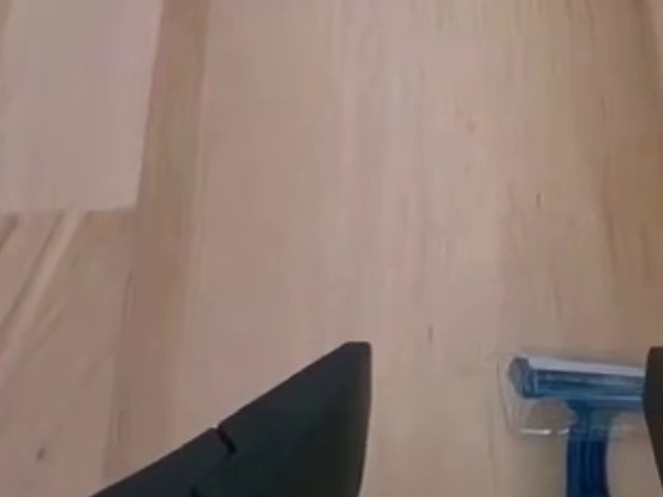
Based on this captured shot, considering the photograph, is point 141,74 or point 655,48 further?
point 141,74

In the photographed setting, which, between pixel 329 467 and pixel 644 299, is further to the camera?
pixel 644 299

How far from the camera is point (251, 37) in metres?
0.202

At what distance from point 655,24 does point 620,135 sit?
0.036 meters

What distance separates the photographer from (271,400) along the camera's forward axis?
8.5 cm

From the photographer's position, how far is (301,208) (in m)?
0.182

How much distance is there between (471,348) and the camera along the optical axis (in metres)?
0.161

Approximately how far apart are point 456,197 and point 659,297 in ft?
0.180

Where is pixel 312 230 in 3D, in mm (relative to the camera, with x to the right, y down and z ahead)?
(-4, -5, 179)

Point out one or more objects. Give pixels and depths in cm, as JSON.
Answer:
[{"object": "blue razor", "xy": [582, 452], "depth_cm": 14.6}, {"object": "desk", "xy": [204, 182], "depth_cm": 19.0}]

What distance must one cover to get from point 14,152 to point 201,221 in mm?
58

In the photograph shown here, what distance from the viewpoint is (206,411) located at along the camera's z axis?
0.169 m

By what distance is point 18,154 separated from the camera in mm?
203

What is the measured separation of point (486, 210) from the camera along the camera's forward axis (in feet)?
0.561

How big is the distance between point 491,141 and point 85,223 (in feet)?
0.347

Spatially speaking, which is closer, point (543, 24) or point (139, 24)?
point (543, 24)

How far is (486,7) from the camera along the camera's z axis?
0.191 m

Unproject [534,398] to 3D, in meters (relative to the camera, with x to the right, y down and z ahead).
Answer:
(0.043, 0.032, 0.142)
